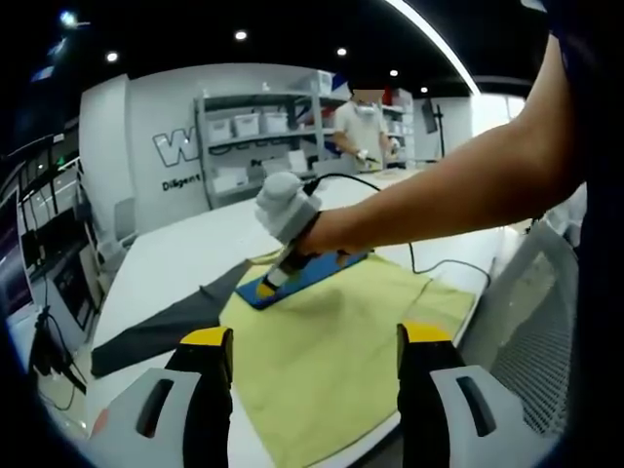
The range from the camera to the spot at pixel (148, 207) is 1.95m.
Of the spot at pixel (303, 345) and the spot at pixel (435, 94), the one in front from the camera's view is the spot at pixel (303, 345).
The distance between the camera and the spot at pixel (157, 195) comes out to 2.00m.
